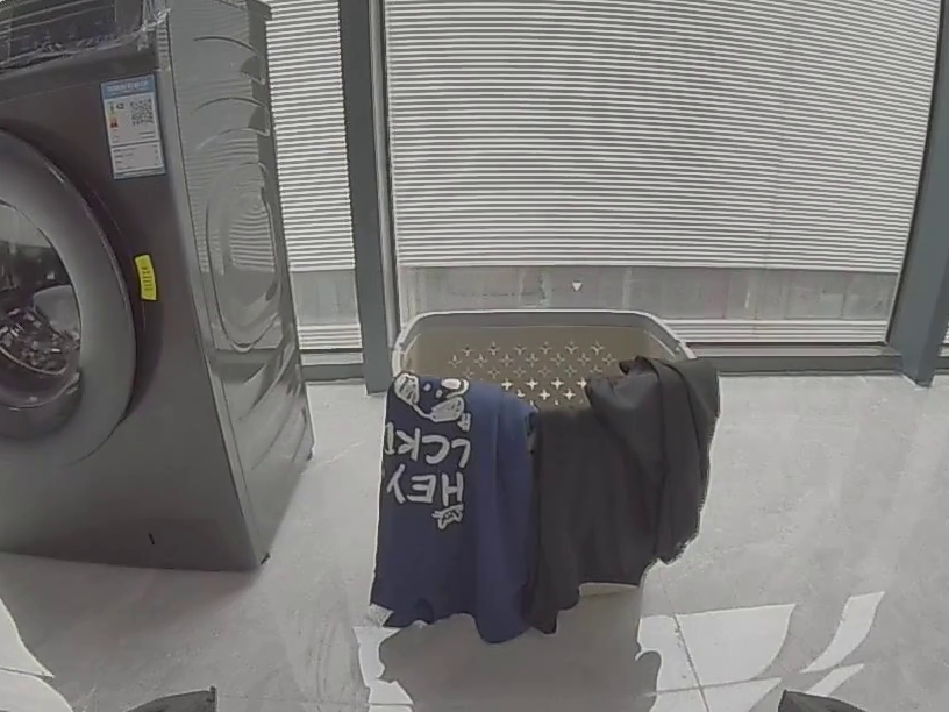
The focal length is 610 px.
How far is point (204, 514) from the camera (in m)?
0.828
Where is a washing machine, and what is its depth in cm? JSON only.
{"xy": [57, 169], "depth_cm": 57.0}
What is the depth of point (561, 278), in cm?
151.4
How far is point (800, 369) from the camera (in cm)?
154.8
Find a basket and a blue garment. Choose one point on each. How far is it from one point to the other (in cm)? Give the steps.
Basket: pixel (546, 355), depth: about 93.4 cm
Blue garment: pixel (452, 472), depth: about 69.4 cm
Difference in the image plane: about 20.1 cm
Depth difference = 93.4 - 69.4 = 24.0 cm
Distance = sqrt(difference in the image plane^2 + depth difference^2) = sqrt(20.1^2 + 24.0^2) = 31.3 cm
